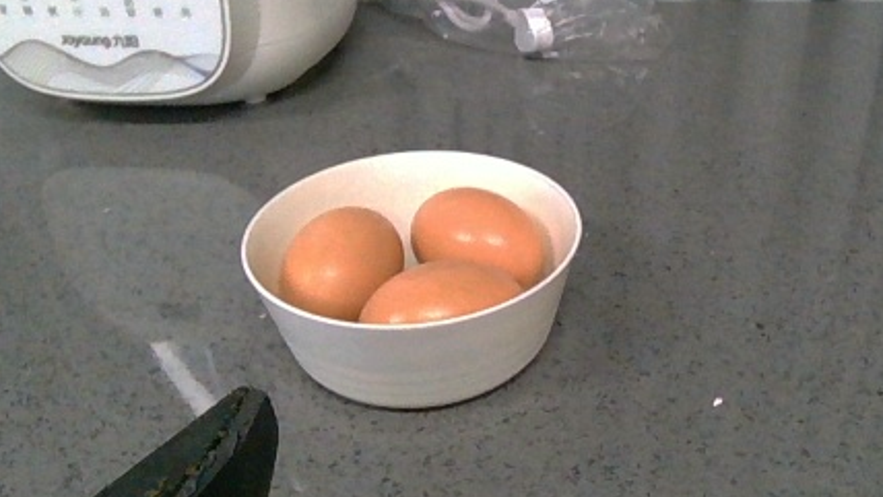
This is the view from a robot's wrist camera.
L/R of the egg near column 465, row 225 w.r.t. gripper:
left
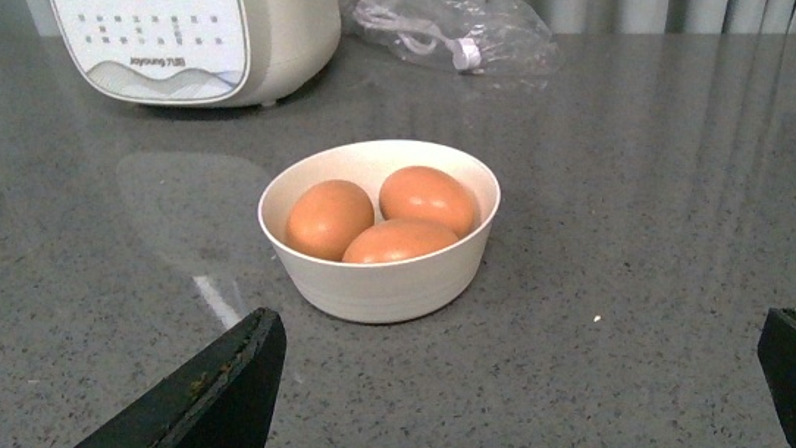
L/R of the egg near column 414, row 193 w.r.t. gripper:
left
